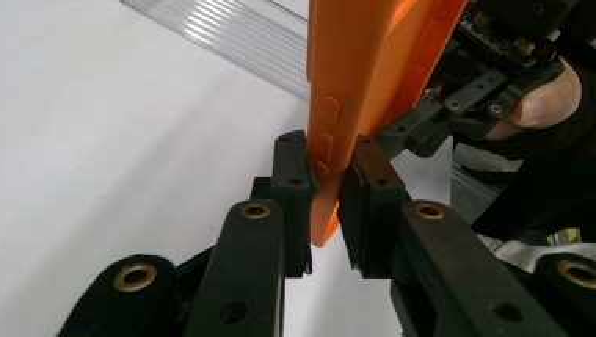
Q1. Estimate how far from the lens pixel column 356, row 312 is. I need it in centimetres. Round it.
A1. Approximately 22 cm.

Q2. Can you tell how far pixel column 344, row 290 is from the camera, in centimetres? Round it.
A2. Approximately 23 cm.

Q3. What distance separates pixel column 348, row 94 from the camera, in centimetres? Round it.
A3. Approximately 7 cm.

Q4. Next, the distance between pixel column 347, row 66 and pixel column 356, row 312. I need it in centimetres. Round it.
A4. Approximately 19 cm.

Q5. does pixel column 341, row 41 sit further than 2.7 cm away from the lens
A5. Yes.

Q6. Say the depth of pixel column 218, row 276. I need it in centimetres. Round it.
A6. Approximately 6 cm.

